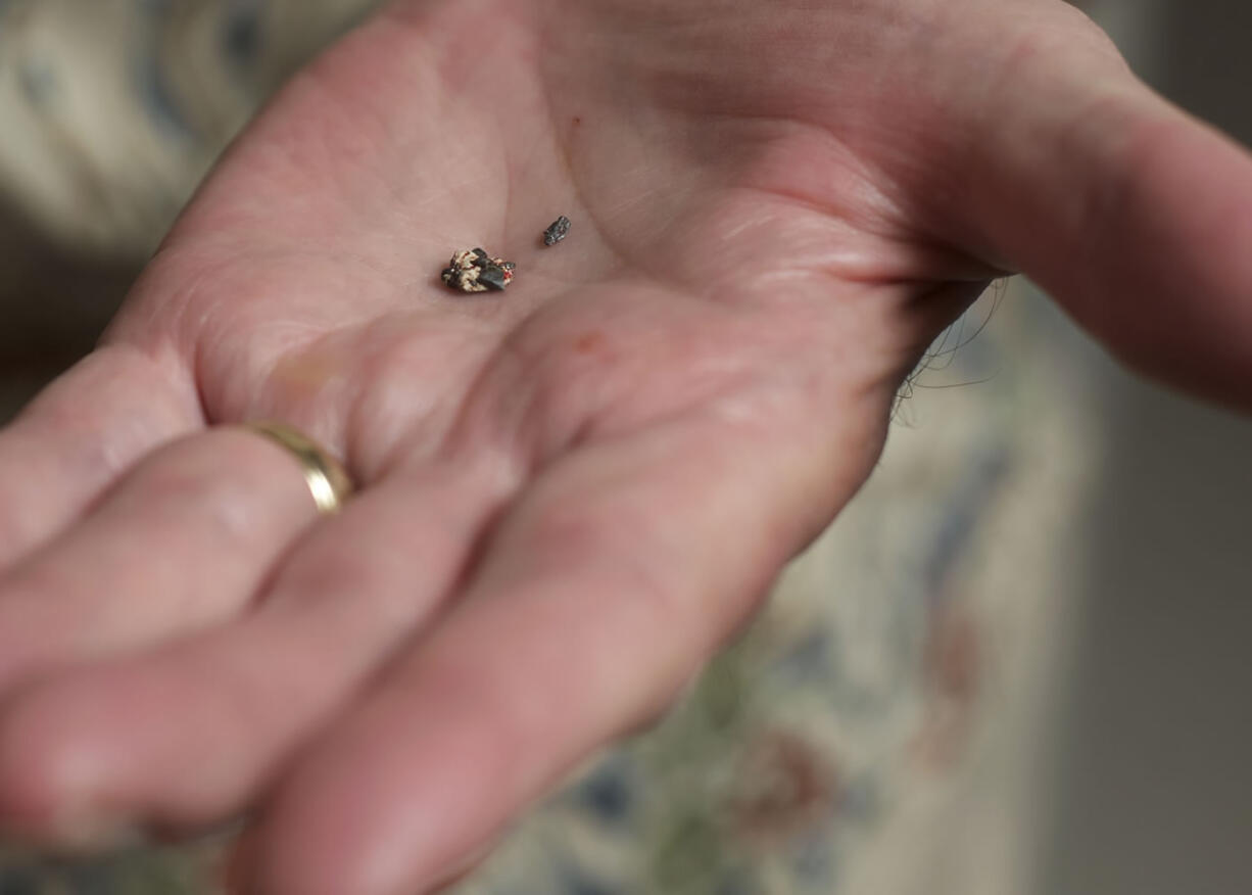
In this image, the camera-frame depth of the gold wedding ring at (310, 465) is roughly 28.5 cm.
